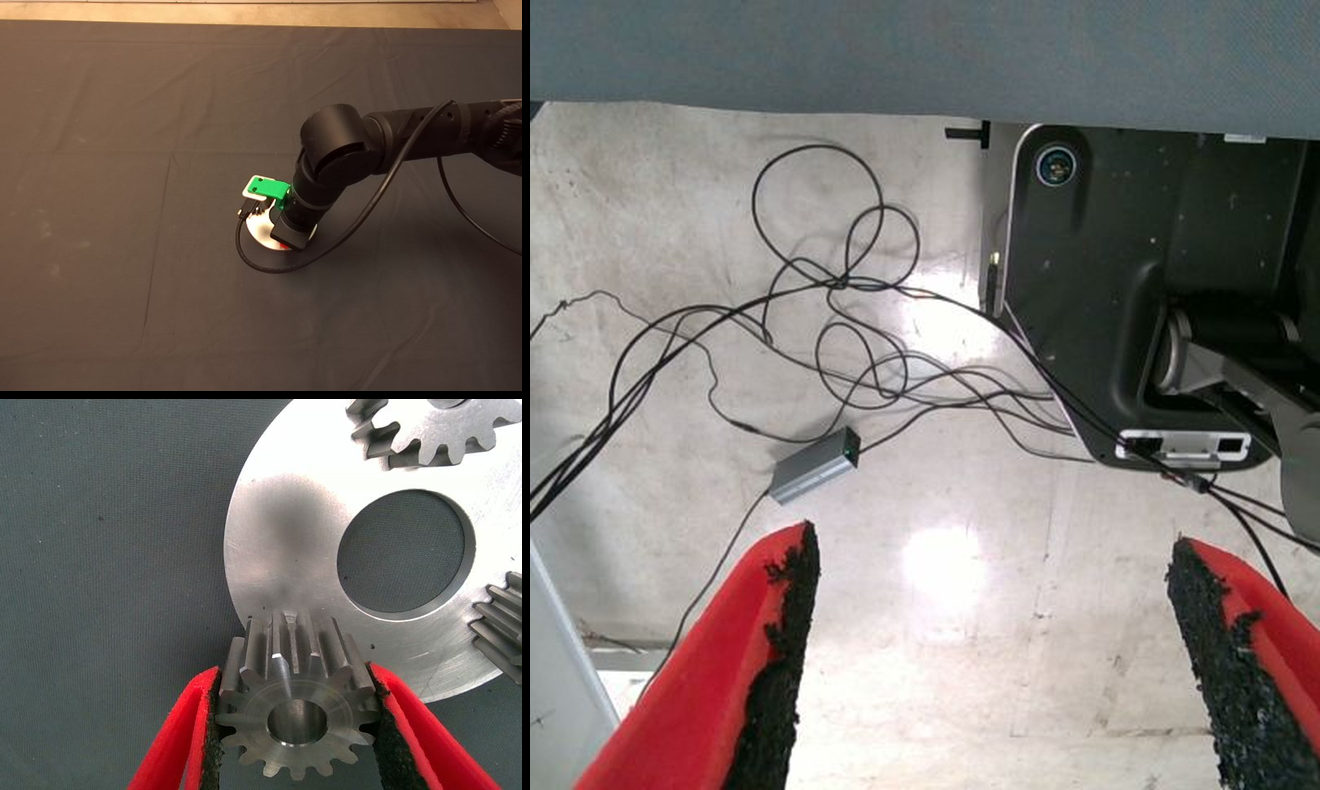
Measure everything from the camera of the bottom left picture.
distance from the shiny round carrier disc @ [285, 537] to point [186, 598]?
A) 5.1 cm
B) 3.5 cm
A

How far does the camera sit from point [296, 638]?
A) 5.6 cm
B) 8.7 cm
B

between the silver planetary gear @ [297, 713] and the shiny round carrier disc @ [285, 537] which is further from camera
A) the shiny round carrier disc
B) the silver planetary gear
A

